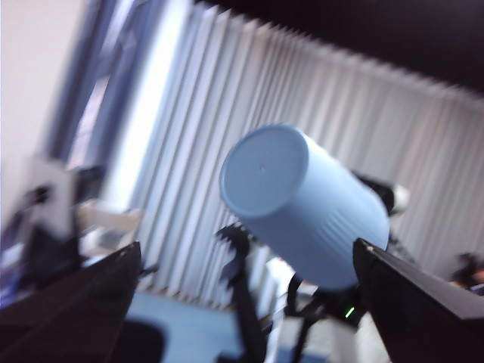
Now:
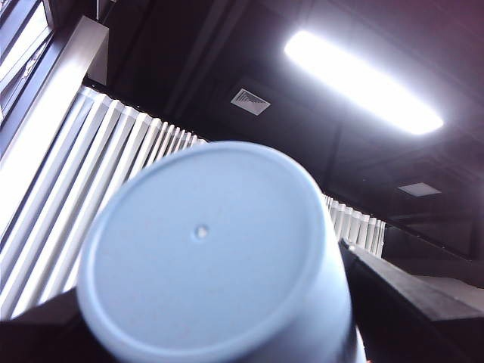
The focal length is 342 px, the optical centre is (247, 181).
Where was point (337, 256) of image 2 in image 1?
moved
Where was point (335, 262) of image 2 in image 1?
moved
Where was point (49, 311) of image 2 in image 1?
on the gripper
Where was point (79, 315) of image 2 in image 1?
on the gripper
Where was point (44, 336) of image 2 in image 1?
on the gripper
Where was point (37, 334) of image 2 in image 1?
on the gripper
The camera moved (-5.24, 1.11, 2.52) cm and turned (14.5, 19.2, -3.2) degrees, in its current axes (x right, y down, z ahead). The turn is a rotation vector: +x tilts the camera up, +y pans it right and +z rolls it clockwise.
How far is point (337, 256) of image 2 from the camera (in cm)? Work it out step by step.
In image 1: it moved, so can't triangulate
Depth by eye ≈ 8.6 cm
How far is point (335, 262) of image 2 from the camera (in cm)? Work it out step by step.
In image 1: it moved, so can't triangulate
Depth by eye ≈ 8.1 cm
